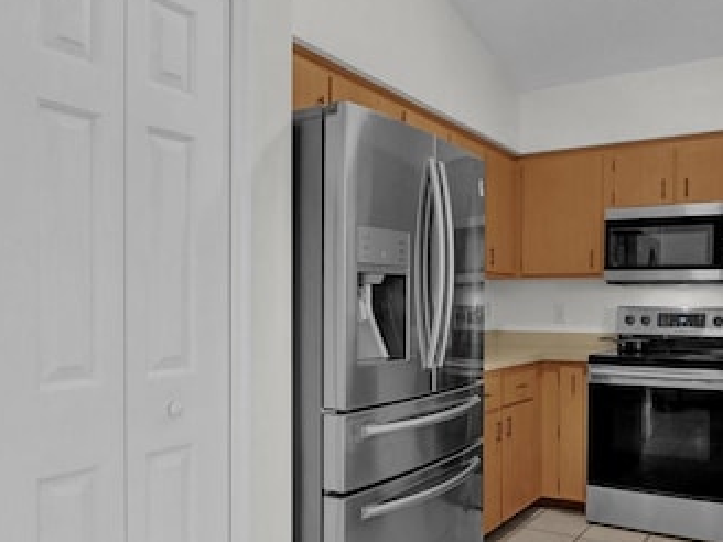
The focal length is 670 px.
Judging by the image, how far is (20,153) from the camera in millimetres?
1503

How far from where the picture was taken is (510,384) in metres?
3.48

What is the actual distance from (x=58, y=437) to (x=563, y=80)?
144 inches

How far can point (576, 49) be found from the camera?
151 inches

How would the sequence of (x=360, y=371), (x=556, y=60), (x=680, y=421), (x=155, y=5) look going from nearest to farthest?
(x=155, y=5)
(x=360, y=371)
(x=680, y=421)
(x=556, y=60)

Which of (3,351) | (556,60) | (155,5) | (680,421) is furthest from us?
(556,60)

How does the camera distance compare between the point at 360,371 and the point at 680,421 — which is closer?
the point at 360,371

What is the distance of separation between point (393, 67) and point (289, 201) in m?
1.22

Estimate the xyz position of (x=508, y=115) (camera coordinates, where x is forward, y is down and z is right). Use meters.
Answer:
(4.22, -0.98, 0.95)

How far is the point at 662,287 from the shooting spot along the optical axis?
3975mm

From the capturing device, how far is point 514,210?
430 centimetres

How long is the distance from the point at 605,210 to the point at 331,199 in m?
2.44

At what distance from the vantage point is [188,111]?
6.08 ft

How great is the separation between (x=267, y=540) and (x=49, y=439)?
0.76m

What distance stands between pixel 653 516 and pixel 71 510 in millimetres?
2906

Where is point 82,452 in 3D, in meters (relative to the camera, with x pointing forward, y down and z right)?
(1.58, 0.41, -0.62)

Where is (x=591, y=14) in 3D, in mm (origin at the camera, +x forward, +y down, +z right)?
(3487, -1352, 1228)

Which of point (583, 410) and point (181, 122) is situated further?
point (583, 410)

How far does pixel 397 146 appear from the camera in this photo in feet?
7.54

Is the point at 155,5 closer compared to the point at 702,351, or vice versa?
the point at 155,5

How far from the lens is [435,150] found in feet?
8.09

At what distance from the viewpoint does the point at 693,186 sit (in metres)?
3.69

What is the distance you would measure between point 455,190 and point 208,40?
1051 mm
